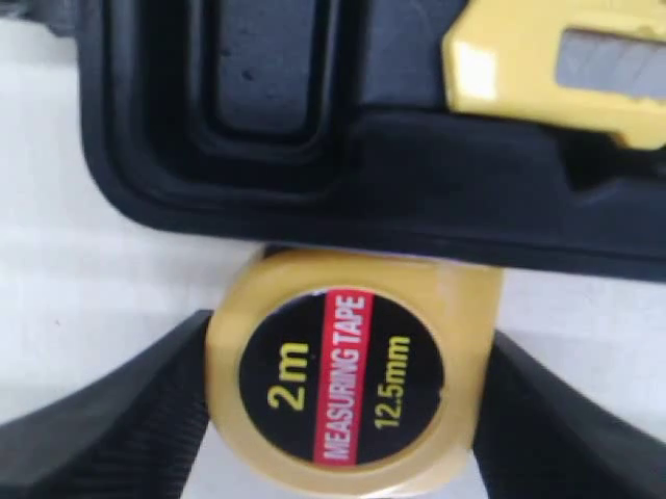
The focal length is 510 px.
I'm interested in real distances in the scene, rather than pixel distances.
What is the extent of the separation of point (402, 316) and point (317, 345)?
1.7cm

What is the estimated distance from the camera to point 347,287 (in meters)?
0.097

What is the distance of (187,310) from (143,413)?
1.83 inches

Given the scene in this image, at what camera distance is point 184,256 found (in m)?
0.117

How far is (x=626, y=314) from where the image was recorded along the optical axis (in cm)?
12.0

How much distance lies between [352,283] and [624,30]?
0.199ft

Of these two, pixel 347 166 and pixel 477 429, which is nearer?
pixel 347 166

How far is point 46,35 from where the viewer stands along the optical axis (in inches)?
4.09

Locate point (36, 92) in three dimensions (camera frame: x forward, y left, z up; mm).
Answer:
(107, 61, 28)

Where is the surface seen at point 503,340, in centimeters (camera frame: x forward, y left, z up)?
(10.7, -3.6, -2.3)

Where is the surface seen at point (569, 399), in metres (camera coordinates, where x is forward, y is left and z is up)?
(0.085, -0.039, -0.028)

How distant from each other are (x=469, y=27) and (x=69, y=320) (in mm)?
107

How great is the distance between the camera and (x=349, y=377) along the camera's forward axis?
102 mm

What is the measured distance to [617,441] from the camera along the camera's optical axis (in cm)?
7.2

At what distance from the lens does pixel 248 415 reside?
0.345 ft

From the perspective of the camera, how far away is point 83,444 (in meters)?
0.063

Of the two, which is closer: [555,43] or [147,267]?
[555,43]

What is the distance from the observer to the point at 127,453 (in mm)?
70

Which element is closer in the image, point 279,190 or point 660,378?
point 279,190

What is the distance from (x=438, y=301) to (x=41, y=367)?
9.7cm

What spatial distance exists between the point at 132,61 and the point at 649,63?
0.084 meters
